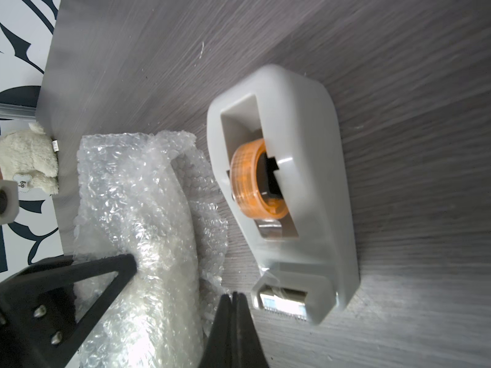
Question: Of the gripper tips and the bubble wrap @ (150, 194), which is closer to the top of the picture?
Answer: The bubble wrap @ (150, 194) is closer to the top edge than the gripper tips.

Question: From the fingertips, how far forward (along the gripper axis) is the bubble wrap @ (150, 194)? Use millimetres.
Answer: 79 millimetres ahead.

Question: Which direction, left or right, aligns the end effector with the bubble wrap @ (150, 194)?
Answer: Left, judging by the image.

